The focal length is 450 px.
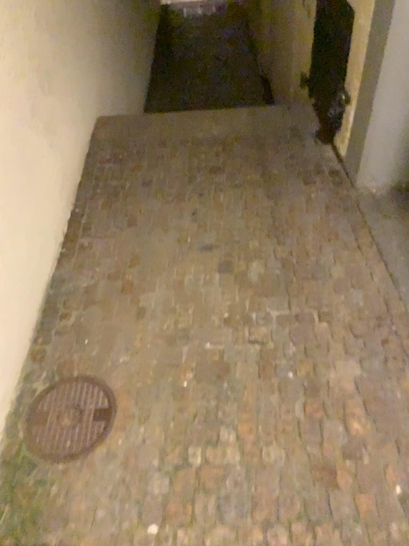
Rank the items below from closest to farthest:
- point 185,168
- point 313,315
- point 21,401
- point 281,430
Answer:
point 281,430
point 21,401
point 313,315
point 185,168

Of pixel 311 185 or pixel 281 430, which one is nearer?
pixel 281 430

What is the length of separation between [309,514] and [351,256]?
0.98 m

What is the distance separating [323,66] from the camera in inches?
95.0

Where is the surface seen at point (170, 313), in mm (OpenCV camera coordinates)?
(-125, 174, 1688)

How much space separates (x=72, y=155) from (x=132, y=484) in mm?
1584

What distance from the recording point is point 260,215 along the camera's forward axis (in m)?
2.02

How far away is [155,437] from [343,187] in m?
1.41

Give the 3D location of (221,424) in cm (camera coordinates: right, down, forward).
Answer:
(6, 48, 137)

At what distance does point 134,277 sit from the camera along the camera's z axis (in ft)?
5.98

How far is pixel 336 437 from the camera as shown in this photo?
4.31ft

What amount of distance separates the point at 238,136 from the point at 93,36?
1.24 m

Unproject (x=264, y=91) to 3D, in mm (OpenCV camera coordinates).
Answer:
(644, -1864, 4766)

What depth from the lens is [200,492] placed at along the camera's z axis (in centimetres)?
124

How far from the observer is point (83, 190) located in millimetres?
2258

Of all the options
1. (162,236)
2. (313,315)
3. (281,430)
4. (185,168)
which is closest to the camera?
(281,430)

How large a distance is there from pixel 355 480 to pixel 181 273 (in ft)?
3.14

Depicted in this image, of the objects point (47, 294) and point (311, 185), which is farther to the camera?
point (311, 185)

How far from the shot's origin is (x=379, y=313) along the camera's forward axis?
5.26 feet

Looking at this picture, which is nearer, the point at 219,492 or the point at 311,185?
the point at 219,492

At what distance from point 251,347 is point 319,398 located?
281 mm

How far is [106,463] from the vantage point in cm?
132

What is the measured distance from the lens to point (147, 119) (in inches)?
107
